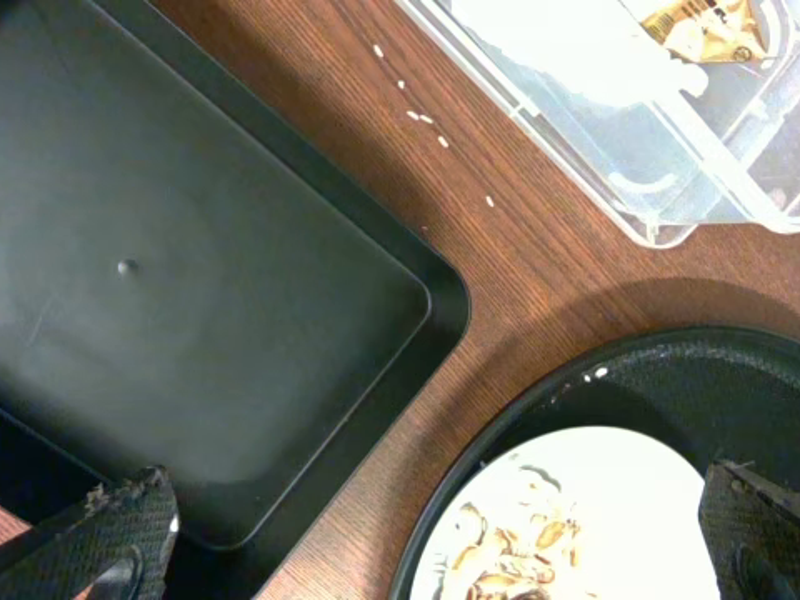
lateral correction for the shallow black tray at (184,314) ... Left.
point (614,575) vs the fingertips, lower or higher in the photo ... Lower.
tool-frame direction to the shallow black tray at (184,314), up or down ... Down.
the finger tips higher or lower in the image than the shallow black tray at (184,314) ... Lower.
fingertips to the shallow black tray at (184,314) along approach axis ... 15.4 centimeters.
